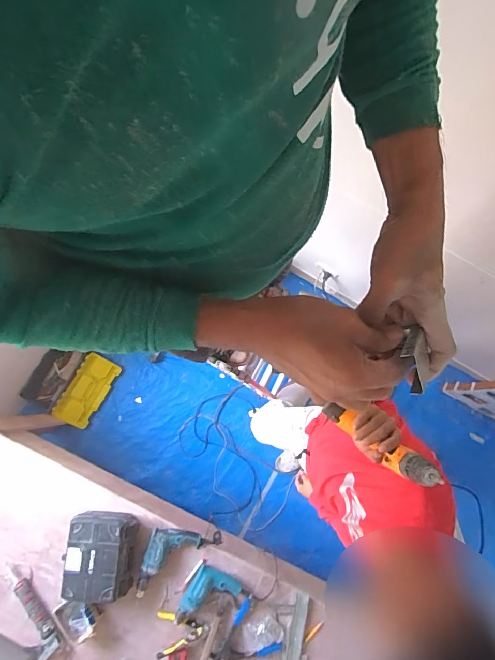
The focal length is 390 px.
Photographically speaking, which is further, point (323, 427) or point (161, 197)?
point (323, 427)

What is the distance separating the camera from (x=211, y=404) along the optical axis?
220.1cm

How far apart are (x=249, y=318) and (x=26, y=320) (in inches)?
7.14

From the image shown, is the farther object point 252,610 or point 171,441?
point 171,441

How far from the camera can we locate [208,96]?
212 mm

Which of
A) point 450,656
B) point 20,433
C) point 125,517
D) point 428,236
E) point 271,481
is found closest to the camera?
point 428,236

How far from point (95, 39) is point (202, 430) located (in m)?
2.120

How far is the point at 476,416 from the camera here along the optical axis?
7.135 feet

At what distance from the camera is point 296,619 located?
1.399 meters

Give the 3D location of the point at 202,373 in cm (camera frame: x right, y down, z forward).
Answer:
(-25.2, 24.1, 220.7)

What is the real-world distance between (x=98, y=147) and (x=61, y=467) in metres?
1.636

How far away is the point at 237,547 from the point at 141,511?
0.394m

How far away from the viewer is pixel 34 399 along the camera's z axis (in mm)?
2137

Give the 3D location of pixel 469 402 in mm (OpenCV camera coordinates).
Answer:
(1158, 379, 2065)

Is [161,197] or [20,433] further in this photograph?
[20,433]

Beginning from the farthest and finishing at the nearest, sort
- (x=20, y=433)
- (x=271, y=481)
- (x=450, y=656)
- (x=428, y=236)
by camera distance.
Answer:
(x=271, y=481), (x=20, y=433), (x=450, y=656), (x=428, y=236)

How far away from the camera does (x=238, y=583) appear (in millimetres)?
1408

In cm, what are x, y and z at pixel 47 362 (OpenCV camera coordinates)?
(-113.1, 18.2, 222.7)

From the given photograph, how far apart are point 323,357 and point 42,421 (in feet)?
6.637

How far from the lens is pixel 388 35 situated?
334 millimetres

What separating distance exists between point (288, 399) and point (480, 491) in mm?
1259

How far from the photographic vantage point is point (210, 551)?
57.38 inches

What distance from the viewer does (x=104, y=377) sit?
2.174 meters
